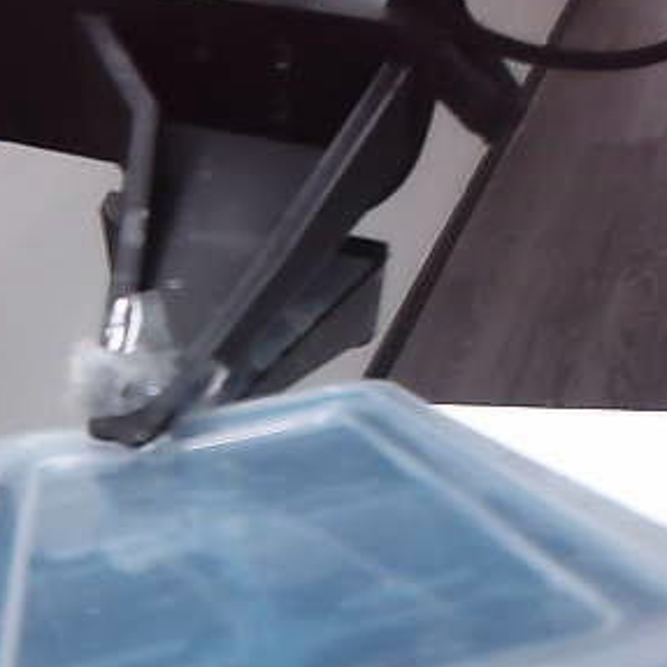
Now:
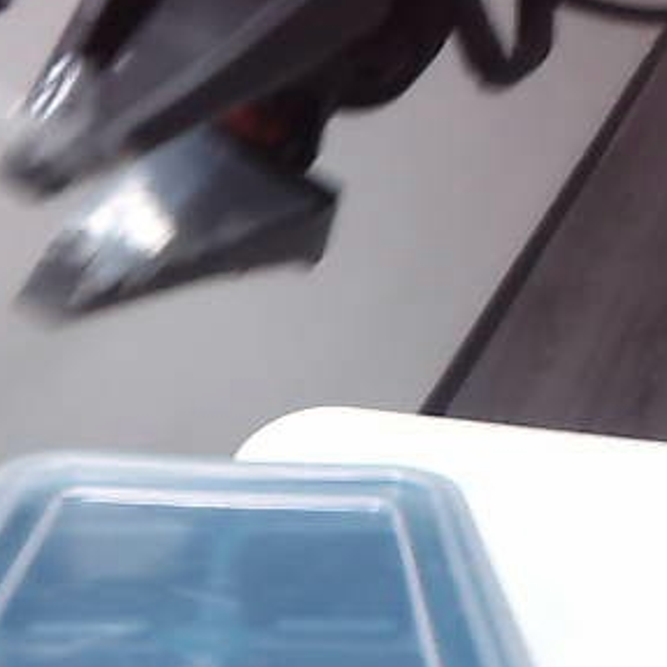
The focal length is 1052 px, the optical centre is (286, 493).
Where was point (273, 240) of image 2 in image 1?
moved
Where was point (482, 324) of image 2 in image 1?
[402, 317]
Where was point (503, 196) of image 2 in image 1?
[412, 192]
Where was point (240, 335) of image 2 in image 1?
hidden
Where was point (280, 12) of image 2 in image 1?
moved
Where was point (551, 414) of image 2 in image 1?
[474, 400]
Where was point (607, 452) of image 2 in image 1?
[511, 420]
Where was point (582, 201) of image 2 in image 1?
[490, 192]
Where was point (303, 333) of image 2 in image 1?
hidden
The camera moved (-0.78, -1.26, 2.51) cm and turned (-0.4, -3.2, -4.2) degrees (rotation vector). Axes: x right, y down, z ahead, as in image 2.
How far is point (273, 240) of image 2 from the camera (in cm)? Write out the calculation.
Same point in image 1: it moved, so can't triangulate
Depth ~ 25.0 cm
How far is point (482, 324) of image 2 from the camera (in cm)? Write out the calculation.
Same point in image 1: (402, 317)
Lens distortion: small
Without the rotation = (402, 317) rotated by (0.4, 3.2, 4.2) degrees = (475, 319)
Disparity in x = 475 - 482 = -7 px, too small to triangulate
Depth ~ 182.9 cm
